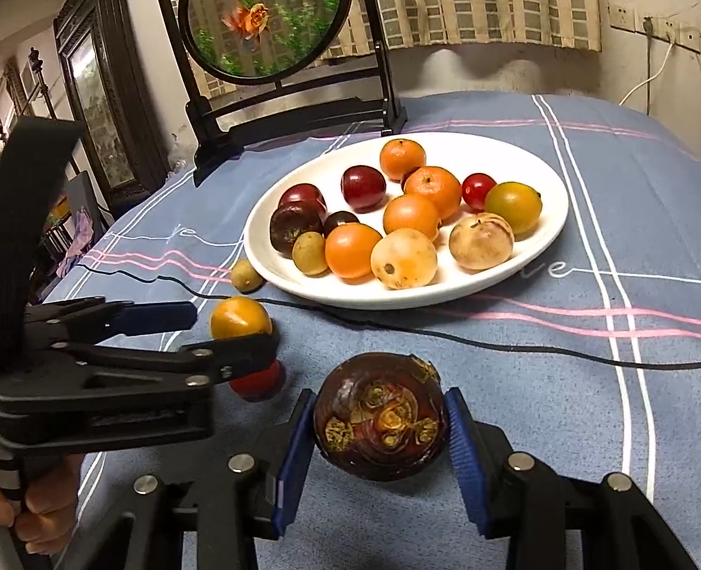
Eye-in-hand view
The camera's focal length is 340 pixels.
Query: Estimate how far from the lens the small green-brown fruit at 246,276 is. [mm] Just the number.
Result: 249
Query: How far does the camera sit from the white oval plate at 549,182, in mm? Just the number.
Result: 226
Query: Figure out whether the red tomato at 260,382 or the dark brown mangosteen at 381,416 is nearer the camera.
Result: dark brown mangosteen
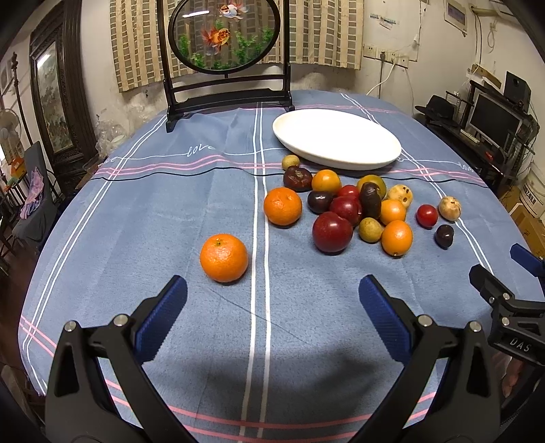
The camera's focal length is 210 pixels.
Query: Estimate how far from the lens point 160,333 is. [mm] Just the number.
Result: 70
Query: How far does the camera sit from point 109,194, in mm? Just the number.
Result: 295
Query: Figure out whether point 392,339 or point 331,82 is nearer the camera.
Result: point 392,339
